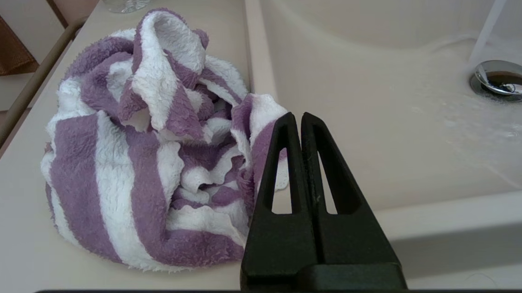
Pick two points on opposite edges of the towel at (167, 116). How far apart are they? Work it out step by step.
Physical span ≈ 14.5 cm
Opposite edges: (122, 263), (194, 29)
Span in pixels = sqrt((194 - 122)^2 + (263 - 29)^2) = 245 px
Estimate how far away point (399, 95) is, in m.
0.347
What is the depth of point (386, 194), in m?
0.260
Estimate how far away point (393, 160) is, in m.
0.285
